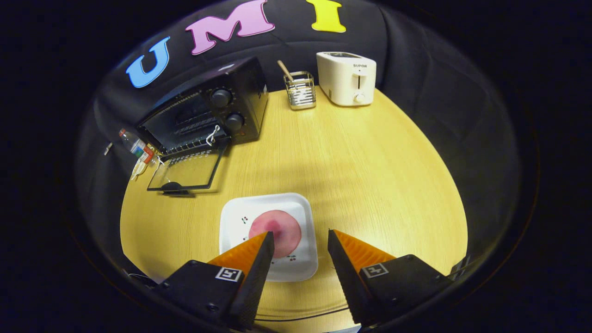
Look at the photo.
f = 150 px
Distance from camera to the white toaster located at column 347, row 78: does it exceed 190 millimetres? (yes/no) yes
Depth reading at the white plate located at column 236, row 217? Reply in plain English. The white plate located at column 236, row 217 sits about 229 millimetres away.
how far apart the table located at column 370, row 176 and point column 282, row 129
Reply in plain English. ~237 millimetres
